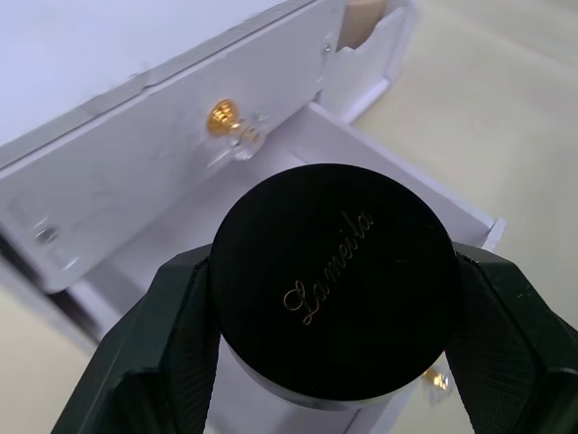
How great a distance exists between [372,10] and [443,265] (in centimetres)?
22.6

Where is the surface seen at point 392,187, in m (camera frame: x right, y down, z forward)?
(0.023, -0.007, 0.084)

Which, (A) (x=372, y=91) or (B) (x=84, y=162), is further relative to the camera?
(A) (x=372, y=91)

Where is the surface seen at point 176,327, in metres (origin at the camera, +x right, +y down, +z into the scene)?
(-0.018, 0.018, 0.062)

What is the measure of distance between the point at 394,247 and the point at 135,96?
7.9cm

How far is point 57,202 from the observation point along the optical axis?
9.7cm

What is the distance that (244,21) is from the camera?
5.19 inches

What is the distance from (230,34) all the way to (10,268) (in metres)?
0.095

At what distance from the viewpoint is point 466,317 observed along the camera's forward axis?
0.076 meters

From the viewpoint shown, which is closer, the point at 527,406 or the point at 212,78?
the point at 527,406

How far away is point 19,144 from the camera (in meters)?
0.091

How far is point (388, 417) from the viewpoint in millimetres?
127

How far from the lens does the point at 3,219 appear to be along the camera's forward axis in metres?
0.088

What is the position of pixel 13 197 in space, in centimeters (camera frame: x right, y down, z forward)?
(-6.3, -0.4, 8.8)

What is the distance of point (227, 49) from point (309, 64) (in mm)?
51

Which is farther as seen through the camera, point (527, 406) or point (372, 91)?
point (372, 91)

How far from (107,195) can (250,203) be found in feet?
0.167

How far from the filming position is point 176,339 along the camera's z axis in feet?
0.200

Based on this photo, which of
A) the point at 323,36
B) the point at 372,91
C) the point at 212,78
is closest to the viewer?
the point at 212,78

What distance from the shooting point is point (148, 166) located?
118mm

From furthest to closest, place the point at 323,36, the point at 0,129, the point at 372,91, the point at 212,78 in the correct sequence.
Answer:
the point at 372,91 > the point at 323,36 > the point at 212,78 > the point at 0,129

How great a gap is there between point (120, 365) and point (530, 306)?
0.219ft

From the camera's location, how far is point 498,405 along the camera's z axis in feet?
0.211
